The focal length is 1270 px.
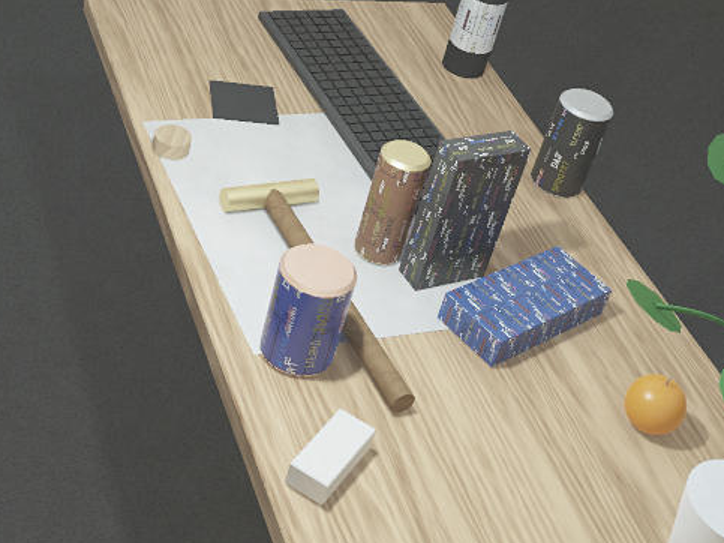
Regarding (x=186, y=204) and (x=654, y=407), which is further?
(x=186, y=204)

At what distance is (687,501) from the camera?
43.25 inches

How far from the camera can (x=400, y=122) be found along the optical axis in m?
1.58

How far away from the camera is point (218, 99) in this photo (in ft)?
5.09

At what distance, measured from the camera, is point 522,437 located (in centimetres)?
123.0

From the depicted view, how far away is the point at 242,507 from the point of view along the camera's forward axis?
6.319 ft

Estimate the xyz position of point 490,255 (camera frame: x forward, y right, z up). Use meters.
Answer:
(1.386, 0.140, 0.017)

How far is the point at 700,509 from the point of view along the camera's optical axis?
1086mm

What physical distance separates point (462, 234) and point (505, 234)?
157 mm

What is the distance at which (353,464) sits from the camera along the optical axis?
3.735 feet

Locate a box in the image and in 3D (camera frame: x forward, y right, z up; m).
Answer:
[463,209], at (1.307, 0.105, 0.064)

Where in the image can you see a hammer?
[296,234]

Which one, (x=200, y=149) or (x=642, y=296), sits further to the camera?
(x=200, y=149)

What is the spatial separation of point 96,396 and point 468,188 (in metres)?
0.95

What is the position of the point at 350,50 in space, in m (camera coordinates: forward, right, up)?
(1.688, -0.016, 0.294)

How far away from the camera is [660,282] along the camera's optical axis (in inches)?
103.06

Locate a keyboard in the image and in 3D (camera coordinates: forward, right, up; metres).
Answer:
(351, 83), at (1.624, -0.013, 0.241)

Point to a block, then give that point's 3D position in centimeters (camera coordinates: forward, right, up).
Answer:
[330,456], at (111.7, -2.8, -16.2)

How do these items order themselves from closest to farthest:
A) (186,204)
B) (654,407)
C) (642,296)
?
(642,296) < (654,407) < (186,204)

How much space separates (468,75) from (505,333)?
22.01 inches

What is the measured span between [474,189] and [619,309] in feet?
0.81
